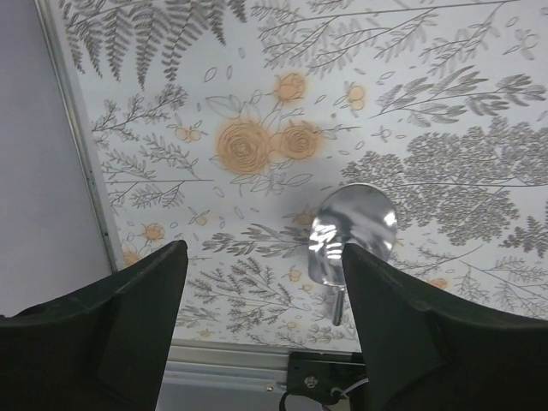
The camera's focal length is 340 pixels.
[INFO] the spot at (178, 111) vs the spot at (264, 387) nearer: The spot at (178, 111).
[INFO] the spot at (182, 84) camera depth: 23.4 centimeters.
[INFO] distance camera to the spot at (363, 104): 23.0 centimeters.
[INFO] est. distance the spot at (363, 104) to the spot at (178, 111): 13.2 centimeters.
